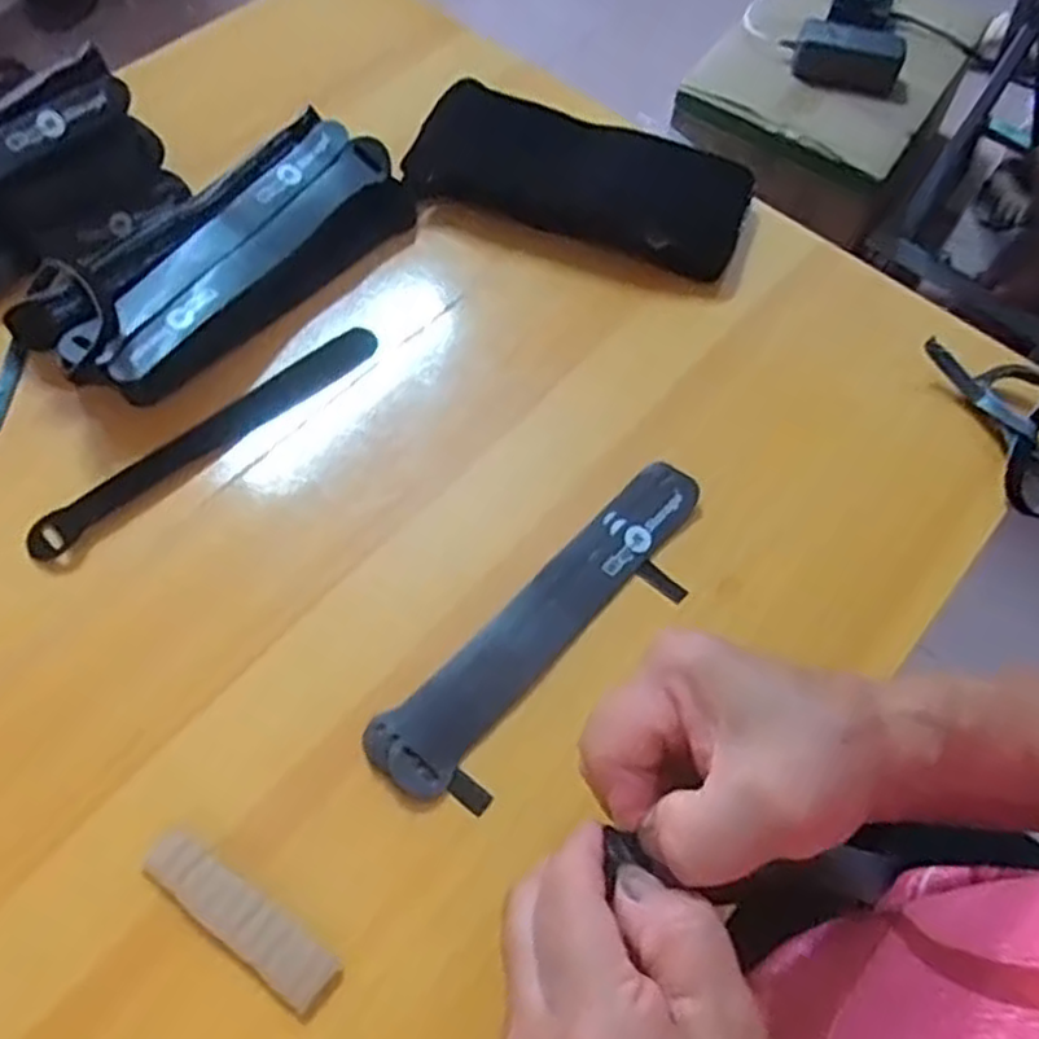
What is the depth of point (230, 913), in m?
0.340
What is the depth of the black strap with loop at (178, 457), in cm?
45.2
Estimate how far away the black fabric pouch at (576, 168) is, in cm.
54.5
